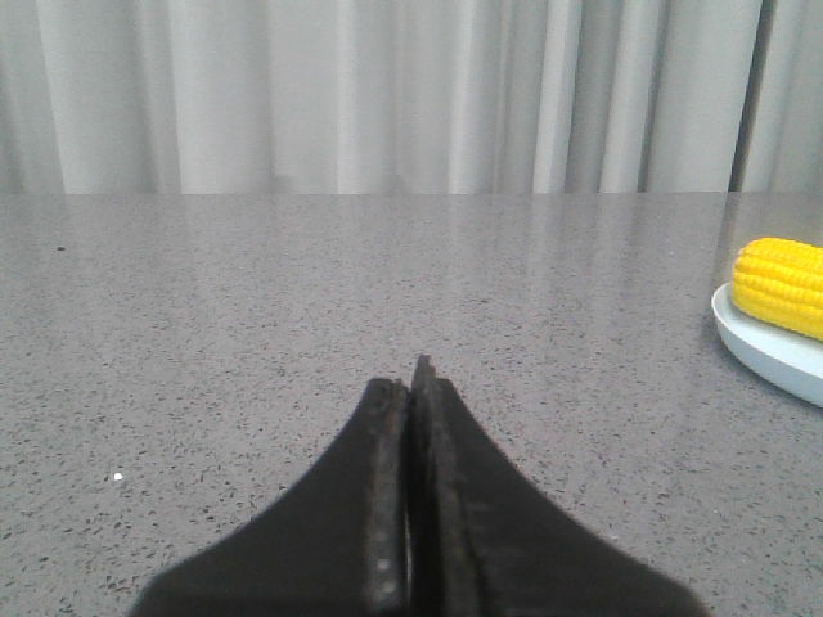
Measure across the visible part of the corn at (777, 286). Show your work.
Physical size ~ 5.2 cm
Opposite edges: (777, 238), (777, 324)
Apparent size = 324 - 238 = 86 px
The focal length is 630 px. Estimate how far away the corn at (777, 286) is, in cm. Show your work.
Distance from the camera = focal length * physical size / apparent size = 630 * 5.2 / 86 = 38.1 cm
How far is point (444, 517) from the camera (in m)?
0.076
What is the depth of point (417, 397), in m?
0.115
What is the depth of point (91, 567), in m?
0.210
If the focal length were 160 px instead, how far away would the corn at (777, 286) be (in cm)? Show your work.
Distance from the camera = focal length * physical size / apparent size = 160 * 5.2 / 86 = 9.7 cm
